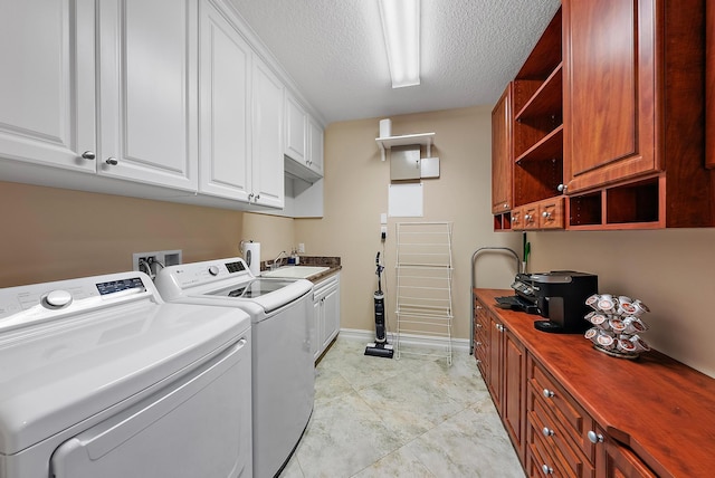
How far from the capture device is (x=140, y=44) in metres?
1.12

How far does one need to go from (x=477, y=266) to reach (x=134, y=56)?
9.95ft

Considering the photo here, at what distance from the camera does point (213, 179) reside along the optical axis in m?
1.53

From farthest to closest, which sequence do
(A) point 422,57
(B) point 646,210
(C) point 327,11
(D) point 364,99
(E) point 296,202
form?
1. (E) point 296,202
2. (D) point 364,99
3. (A) point 422,57
4. (C) point 327,11
5. (B) point 646,210

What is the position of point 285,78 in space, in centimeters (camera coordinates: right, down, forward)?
(-62, -137, 229)

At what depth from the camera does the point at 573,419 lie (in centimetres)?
93

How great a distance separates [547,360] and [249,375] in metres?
1.25

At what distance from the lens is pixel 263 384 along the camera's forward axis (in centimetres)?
123

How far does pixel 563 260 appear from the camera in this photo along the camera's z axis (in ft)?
6.42

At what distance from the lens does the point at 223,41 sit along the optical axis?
5.27ft

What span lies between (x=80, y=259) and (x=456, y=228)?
2.93m

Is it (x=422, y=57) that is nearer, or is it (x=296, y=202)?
(x=422, y=57)

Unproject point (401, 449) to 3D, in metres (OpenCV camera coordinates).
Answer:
(0.26, 1.26, 1.60)

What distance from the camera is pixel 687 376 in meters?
0.98

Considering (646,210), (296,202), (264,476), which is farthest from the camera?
(296,202)

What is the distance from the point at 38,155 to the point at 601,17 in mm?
2032

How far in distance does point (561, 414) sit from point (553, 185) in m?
1.62

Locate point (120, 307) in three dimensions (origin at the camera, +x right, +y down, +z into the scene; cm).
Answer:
(-101, 29, 114)

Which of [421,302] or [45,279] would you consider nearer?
[45,279]

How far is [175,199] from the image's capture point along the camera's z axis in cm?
162

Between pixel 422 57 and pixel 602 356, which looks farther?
pixel 422 57

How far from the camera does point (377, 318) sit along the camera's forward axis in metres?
2.91

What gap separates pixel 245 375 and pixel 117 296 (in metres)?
0.65
